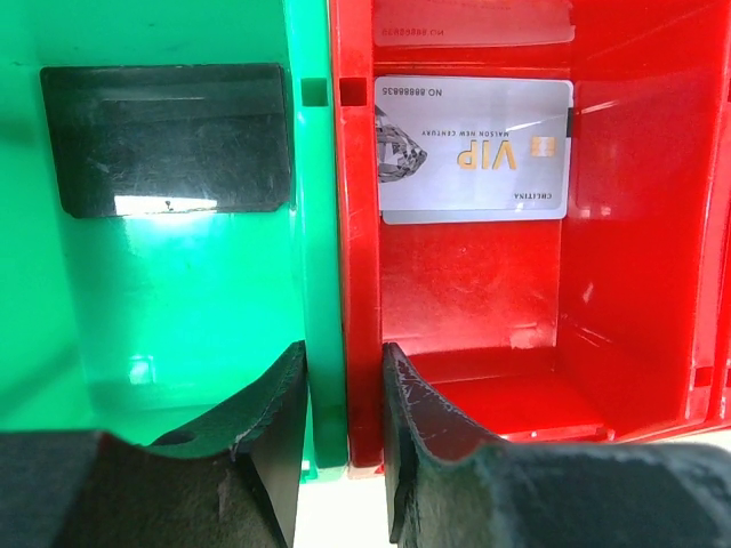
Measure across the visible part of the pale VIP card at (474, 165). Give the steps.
Real size ≈ 5.7 cm
Opposite edges: (474, 78), (474, 220)
Size in the image = 220 - 78 = 142 px
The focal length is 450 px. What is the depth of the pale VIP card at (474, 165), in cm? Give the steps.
Depth = focal length · real size / size in the image = 450 · 5.7 / 142 = 18.1 cm
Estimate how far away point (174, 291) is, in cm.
18.7
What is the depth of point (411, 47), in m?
0.170
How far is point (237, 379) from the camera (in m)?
0.196
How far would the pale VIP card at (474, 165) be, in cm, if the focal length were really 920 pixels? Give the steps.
Depth = focal length · real size / size in the image = 920 · 5.7 / 142 = 36.9 cm
